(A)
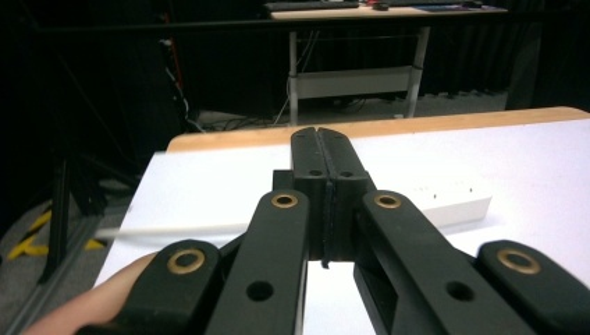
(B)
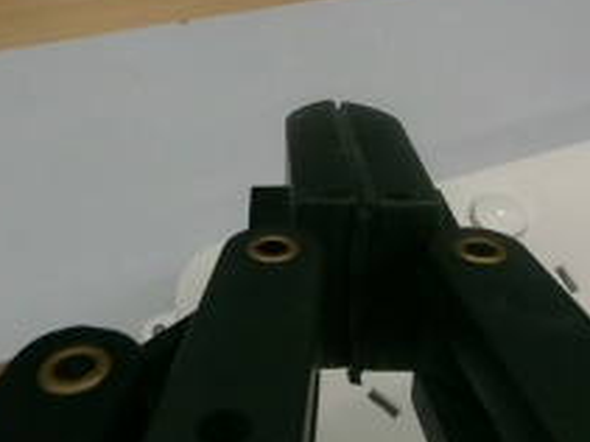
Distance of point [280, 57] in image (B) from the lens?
About 0.25 m.
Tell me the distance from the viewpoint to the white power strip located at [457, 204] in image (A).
Roughly 0.29 m.
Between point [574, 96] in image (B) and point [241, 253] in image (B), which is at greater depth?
Point [574, 96] in image (B), it's more distant.
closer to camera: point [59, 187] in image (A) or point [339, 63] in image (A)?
Point [59, 187] in image (A), I think.
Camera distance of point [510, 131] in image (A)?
0.48 m or so.
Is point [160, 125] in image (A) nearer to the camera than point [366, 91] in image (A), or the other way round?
Point [160, 125] in image (A), I think.
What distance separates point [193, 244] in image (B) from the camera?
Looks like 0.20 m.
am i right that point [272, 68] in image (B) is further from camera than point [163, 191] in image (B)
Yes.
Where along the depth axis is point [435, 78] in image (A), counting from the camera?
Point [435, 78] in image (A) sits about 2.37 m away.
